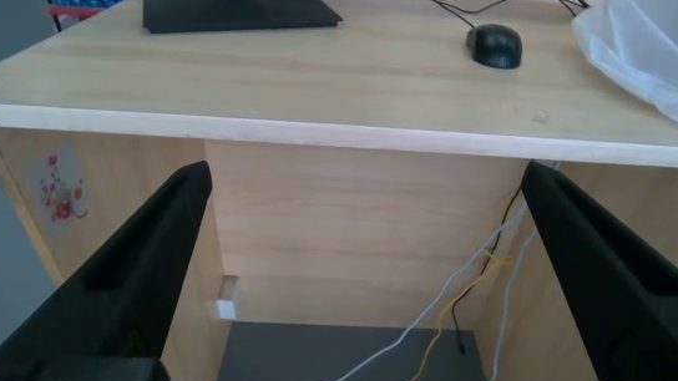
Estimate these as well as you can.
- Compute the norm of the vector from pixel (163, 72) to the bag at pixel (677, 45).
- about 44.1 centimetres
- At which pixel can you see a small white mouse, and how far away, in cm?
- I can't find the small white mouse in this picture.
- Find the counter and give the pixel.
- (314, 84)
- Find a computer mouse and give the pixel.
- (495, 44)
